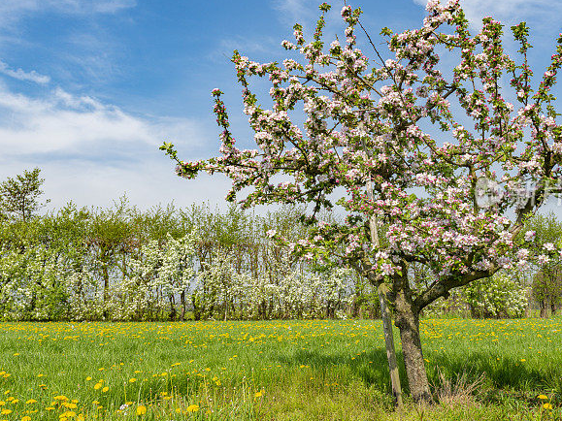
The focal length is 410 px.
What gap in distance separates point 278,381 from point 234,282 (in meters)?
20.4

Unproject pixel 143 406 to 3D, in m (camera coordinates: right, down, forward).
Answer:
(-1.22, 1.75, 3.80)

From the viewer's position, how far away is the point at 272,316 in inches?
1096

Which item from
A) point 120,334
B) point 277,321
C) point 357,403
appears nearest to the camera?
point 357,403

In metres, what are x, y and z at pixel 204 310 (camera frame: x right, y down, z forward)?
(-4.92, 6.47, 27.14)

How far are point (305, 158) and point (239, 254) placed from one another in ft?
72.4

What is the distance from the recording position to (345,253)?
648 cm

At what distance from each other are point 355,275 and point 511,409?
22056 mm

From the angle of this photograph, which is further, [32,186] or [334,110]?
[32,186]

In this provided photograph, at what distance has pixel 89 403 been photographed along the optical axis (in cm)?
564

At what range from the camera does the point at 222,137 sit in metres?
6.70

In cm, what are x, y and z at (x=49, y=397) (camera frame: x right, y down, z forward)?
(-305, 246, 571)

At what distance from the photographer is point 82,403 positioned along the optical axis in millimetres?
5593

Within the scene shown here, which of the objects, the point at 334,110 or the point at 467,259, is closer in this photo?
the point at 467,259

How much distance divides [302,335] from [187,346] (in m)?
3.51

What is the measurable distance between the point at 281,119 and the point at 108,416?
14.9 feet

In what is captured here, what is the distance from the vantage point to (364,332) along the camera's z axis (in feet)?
43.4

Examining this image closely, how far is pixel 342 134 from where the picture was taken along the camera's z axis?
7.21m

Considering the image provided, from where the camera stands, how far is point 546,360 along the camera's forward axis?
318 inches

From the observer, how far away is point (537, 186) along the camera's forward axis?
5691 millimetres

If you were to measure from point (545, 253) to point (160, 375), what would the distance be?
612 cm

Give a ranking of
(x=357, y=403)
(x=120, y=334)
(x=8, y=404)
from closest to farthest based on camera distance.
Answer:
(x=8, y=404)
(x=357, y=403)
(x=120, y=334)
